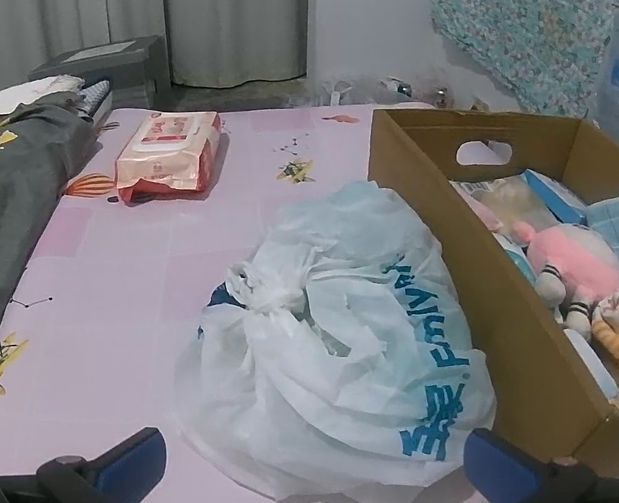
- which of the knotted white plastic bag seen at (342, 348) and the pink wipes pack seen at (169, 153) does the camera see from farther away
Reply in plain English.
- The pink wipes pack sits farther back.
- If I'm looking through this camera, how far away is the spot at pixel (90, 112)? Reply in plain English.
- It's 0.665 m away.
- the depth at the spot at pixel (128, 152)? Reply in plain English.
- Estimated at 0.531 m.
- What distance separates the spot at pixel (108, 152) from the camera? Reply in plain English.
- I'd say 0.618 m.
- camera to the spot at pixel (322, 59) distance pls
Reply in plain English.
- Depth: 2.142 m.
